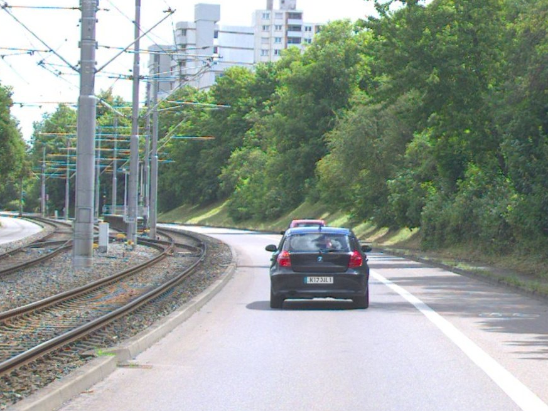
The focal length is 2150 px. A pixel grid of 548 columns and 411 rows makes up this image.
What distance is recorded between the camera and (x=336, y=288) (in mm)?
35840

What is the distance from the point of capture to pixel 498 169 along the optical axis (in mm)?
72754

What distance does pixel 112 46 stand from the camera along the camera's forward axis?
59463 mm

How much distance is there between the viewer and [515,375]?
2183cm

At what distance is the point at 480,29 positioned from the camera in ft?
227

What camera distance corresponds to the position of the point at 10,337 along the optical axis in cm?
2938

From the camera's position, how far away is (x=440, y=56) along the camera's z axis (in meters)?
68.8

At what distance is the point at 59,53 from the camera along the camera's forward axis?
5949 centimetres

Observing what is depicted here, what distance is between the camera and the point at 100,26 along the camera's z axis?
196 feet
